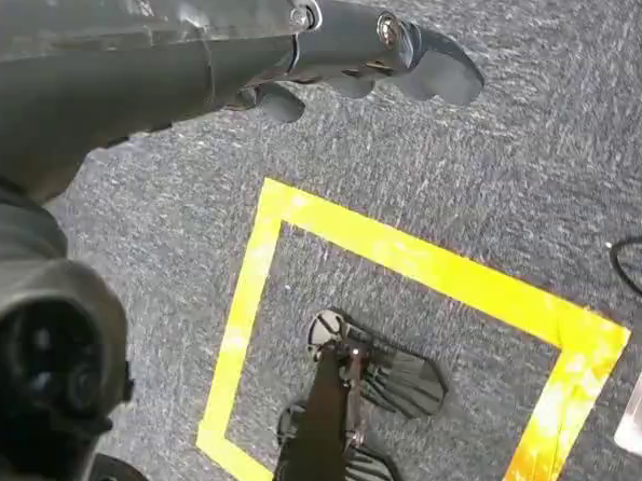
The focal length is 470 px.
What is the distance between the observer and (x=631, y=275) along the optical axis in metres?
0.521

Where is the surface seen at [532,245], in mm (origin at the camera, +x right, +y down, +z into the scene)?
(278, 6, 585)

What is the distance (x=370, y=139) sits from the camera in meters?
0.714

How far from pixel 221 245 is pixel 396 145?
1.348 feet

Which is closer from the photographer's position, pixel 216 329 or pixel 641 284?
pixel 641 284

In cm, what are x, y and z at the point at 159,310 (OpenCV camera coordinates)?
(-35.0, 15.3, 105.3)

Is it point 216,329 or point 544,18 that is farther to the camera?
point 216,329

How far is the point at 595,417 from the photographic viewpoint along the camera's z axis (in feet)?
1.815

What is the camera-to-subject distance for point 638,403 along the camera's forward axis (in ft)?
1.710

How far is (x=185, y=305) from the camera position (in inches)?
39.40

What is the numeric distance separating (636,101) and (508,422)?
44.5 centimetres

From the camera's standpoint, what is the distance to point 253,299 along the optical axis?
887 millimetres

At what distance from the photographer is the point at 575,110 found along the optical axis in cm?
54.6

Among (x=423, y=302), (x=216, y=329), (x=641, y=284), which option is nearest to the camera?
(x=641, y=284)

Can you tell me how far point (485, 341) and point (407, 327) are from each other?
0.120 metres

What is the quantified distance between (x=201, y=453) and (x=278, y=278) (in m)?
0.461

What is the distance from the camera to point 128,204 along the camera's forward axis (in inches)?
42.53

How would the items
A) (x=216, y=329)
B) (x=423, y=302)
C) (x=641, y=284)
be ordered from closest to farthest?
(x=641, y=284)
(x=423, y=302)
(x=216, y=329)

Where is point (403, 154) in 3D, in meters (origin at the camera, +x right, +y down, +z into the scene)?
(0.123, -0.127, 0.684)

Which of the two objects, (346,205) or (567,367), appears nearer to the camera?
(567,367)

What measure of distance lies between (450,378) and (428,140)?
1.142 feet

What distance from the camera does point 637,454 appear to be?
527mm

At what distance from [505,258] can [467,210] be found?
0.274 feet
